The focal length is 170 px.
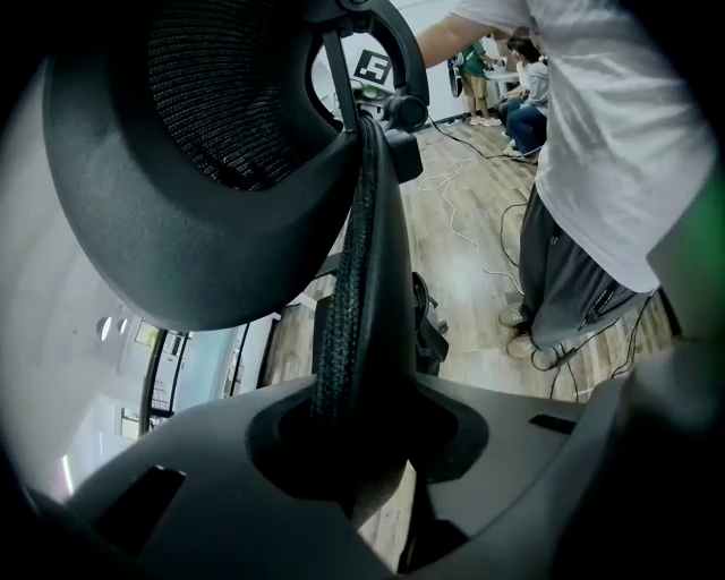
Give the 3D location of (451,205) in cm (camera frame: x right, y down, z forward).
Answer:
(88.7, -84.0, 150.6)

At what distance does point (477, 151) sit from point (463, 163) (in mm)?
423

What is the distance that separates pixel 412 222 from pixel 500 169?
1.29m

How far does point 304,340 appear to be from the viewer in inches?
66.12

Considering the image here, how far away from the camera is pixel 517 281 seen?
932 mm

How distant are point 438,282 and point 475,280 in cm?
26.4

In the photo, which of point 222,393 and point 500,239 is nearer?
point 222,393

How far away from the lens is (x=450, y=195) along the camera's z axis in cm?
157.7

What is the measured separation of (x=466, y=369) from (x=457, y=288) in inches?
21.91

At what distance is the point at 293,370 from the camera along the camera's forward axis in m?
1.55

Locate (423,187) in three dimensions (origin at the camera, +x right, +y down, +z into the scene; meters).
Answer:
(0.732, -1.242, 1.844)

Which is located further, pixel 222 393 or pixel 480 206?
pixel 480 206

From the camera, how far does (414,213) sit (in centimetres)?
169.9

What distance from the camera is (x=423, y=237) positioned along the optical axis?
1.50m

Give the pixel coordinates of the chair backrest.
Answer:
(365, 250)

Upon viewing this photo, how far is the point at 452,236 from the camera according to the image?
4.414ft

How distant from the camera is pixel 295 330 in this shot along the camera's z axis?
1.81 metres
